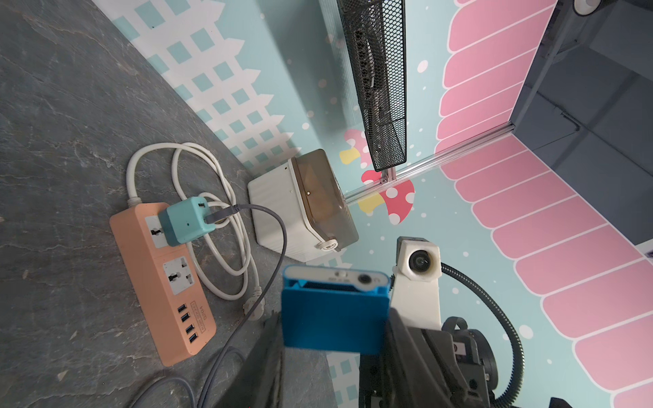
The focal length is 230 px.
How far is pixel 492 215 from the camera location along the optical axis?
0.77 metres

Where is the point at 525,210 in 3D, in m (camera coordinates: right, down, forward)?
(0.647, 0.038, 0.751)

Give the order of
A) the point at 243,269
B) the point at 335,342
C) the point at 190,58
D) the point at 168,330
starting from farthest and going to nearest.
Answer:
the point at 190,58 → the point at 243,269 → the point at 168,330 → the point at 335,342

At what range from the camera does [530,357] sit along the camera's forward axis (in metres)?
0.59

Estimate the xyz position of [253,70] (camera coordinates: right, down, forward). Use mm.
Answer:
(-166, -261, 498)

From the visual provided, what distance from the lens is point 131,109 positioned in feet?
1.03

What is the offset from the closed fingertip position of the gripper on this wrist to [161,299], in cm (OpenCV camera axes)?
(-16.8, 4.5, 13.3)

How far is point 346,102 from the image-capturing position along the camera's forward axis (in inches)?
24.75

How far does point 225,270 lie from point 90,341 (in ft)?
0.64

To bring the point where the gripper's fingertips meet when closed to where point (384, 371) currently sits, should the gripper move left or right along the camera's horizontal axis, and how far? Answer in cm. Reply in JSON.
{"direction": "right", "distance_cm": 1.9}

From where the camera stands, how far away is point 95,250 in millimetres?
211

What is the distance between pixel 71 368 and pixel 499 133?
117.0 cm

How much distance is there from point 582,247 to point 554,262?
0.09 metres

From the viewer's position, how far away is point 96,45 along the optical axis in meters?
0.30

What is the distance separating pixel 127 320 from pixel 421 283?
0.28m

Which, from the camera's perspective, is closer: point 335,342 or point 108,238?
point 335,342

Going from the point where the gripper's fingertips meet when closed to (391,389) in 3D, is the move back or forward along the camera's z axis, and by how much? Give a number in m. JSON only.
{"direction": "back", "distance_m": 0.021}

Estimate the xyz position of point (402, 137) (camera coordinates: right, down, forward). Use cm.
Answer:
(16.5, -12.8, 51.5)

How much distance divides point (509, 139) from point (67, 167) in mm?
1175

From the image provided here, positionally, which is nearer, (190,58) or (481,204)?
(190,58)

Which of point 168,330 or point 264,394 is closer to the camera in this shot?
point 264,394

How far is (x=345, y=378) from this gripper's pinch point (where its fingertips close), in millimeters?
742

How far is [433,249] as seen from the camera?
0.20m

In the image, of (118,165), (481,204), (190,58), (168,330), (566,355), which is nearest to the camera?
(168,330)

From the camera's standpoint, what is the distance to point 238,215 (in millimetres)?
478

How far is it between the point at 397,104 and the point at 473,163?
0.61 metres

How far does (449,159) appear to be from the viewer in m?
0.91
